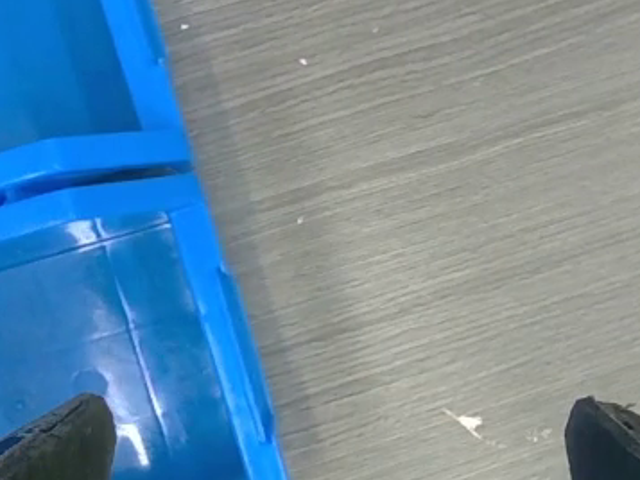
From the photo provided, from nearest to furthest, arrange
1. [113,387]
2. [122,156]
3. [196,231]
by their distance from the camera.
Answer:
[122,156] < [196,231] < [113,387]

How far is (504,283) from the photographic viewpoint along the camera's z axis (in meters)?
0.371

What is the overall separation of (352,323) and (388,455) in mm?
67

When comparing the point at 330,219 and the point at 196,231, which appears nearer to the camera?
the point at 196,231

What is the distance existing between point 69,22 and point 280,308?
161 mm

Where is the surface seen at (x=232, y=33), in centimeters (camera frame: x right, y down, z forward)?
(-3.9, -9.4, 36.9)

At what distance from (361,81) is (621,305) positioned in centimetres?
16.6

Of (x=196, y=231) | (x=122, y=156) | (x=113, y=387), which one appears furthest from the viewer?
(x=113, y=387)

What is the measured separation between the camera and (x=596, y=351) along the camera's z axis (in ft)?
1.219

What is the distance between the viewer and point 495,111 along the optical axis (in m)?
0.371

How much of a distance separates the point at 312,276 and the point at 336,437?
0.079 m

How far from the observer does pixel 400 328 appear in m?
0.369

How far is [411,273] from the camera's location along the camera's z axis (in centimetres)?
37.0

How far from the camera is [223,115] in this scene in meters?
0.368

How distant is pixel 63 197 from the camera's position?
10.07 inches

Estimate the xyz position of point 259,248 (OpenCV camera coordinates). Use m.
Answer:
(-0.028, 0.004, 0.368)

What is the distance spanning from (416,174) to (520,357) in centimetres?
10.2

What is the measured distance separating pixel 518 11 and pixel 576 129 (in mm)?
62

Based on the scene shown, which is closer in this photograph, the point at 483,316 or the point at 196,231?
the point at 196,231

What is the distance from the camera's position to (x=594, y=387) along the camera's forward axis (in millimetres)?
371

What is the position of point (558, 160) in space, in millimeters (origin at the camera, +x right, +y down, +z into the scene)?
(115, -38, 372)

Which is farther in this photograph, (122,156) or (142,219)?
(142,219)

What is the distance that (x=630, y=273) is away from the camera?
372 mm
